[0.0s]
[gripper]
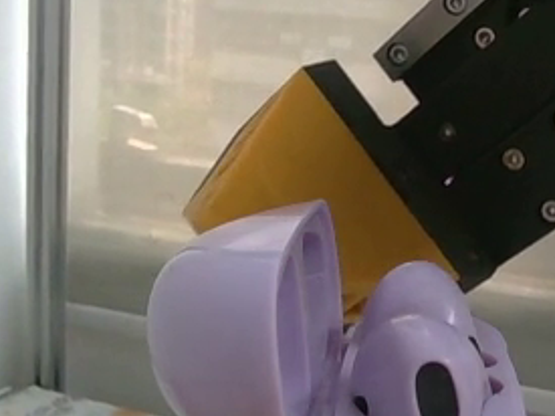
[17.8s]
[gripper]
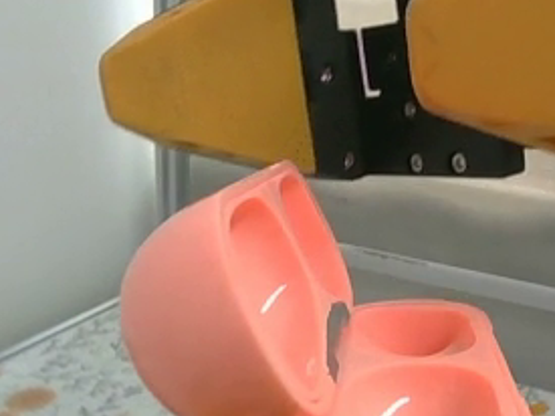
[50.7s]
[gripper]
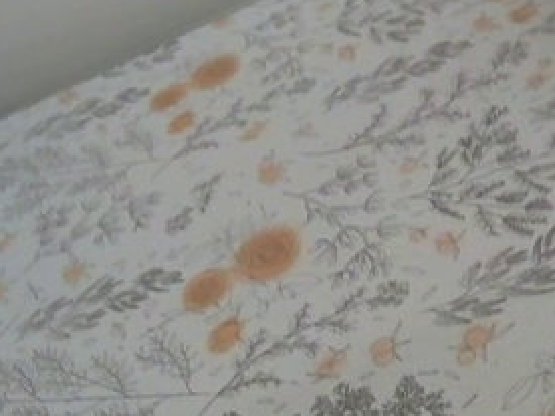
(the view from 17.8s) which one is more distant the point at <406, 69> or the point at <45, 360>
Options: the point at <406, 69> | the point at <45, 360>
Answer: the point at <45, 360>
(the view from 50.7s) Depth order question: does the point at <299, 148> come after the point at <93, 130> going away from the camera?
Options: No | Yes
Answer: No
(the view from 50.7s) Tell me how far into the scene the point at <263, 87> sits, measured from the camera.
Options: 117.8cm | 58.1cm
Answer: 58.1cm
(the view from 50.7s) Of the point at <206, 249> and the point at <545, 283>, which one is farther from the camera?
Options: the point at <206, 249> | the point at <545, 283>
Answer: the point at <206, 249>
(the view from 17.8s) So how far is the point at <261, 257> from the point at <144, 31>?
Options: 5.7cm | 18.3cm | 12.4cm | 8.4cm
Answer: 12.4cm
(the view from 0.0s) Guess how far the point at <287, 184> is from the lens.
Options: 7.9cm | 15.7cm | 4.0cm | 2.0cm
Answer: 15.7cm
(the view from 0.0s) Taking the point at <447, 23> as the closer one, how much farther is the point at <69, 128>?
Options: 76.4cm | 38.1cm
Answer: 76.4cm
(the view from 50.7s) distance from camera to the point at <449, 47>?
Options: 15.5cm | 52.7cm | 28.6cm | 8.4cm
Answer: 52.7cm
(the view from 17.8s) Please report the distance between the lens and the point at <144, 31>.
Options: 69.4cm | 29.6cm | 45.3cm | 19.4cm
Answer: 19.4cm
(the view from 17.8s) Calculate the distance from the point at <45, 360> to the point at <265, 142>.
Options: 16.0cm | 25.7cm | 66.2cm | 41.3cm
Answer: 66.2cm
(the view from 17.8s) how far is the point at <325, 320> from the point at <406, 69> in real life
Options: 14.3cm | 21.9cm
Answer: 14.3cm
